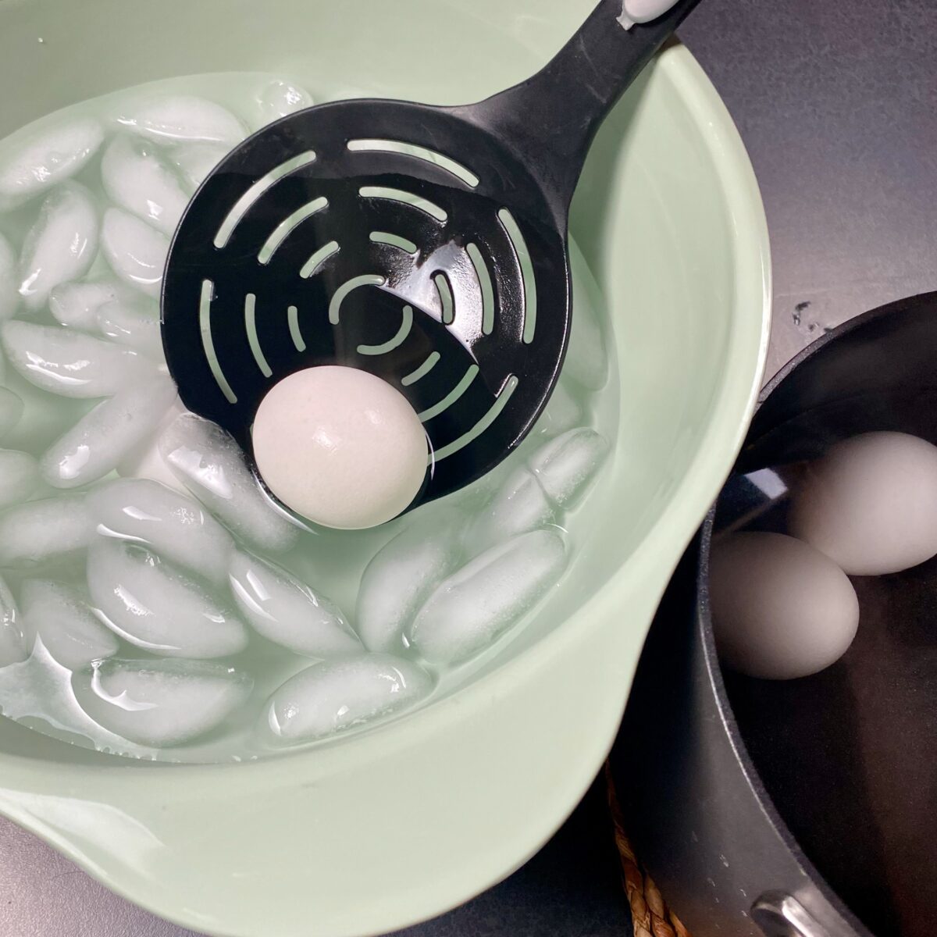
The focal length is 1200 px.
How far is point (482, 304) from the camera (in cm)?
37.5
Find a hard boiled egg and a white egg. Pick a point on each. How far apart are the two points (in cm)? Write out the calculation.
Hard boiled egg: at (778, 605), depth ≈ 37.0 cm
White egg: at (339, 446), depth ≈ 34.6 cm
Difference in the image plane ≈ 14.1 cm
Depth difference = 37.0 − 34.6 = 2.4 cm
Total distance = √(difference in the image plane² + depth difference²) = √(14.1² + 2.4²) = 14.3 cm
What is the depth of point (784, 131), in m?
0.478
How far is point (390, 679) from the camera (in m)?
0.334
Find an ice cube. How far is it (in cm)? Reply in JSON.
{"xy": [160, 697], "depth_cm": 33.3}
